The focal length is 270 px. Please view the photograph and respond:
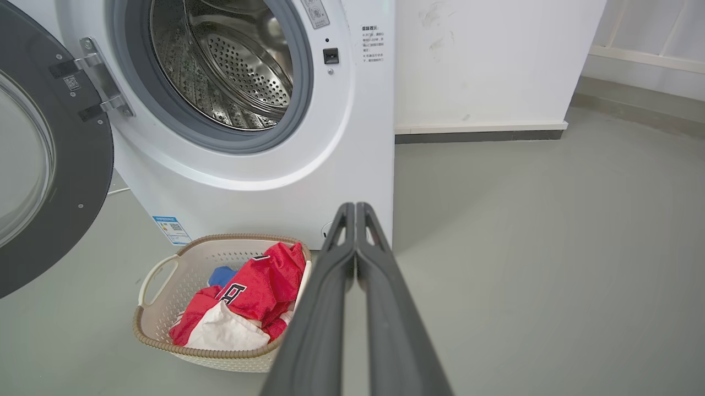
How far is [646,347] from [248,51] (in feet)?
3.78

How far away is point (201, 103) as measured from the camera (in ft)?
2.03

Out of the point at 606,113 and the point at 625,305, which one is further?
the point at 606,113

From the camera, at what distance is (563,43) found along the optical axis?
85.2 cm

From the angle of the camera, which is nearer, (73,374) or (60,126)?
(60,126)

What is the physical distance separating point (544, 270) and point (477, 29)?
0.75 meters

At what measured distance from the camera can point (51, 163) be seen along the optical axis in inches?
16.25

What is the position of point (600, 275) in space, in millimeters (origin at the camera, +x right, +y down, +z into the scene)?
(584, 187, 608)

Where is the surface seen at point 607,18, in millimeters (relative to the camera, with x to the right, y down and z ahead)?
(1154, -788, 1140)

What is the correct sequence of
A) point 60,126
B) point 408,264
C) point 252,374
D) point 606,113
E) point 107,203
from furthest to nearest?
point 606,113
point 107,203
point 408,264
point 252,374
point 60,126

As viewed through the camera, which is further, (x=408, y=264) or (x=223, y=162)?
(x=408, y=264)

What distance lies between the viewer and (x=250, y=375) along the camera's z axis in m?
0.52

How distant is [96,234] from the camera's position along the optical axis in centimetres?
87.8

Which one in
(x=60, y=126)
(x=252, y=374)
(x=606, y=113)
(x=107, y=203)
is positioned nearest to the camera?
(x=60, y=126)

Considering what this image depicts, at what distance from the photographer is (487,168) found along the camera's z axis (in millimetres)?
960

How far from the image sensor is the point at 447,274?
65.5cm

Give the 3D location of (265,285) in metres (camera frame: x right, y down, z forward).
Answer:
(-0.157, 0.170, 0.508)

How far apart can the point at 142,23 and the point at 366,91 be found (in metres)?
0.41

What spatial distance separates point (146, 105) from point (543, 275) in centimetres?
91.8

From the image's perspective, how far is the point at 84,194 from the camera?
0.47m

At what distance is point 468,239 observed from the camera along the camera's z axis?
72.8 cm

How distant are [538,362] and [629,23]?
1.51 meters

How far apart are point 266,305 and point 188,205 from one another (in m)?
0.32
